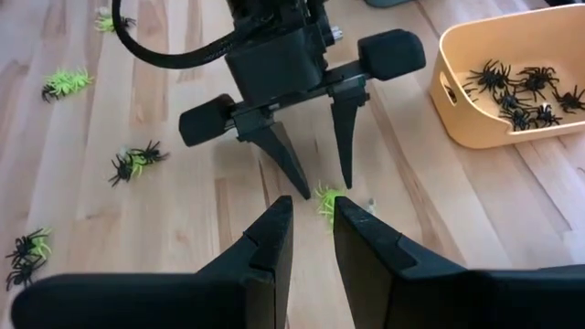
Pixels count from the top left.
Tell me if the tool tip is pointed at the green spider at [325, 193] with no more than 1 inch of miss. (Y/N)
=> N
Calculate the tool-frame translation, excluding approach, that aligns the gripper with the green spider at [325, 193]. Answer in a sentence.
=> Go 0.8 inches right and 2.4 inches down.
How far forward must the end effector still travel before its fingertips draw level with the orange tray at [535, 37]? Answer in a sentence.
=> I'd say 8.0 inches.
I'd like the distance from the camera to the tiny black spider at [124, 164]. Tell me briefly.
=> About 11.3 inches.
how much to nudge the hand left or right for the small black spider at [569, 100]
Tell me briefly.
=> Best guess: 9.8 inches right.
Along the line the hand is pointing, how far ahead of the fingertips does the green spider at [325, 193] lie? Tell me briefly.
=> 5.4 inches along the approach axis.
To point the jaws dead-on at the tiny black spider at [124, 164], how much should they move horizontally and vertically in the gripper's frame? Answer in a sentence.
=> Move 6.8 inches left and 1.9 inches down.
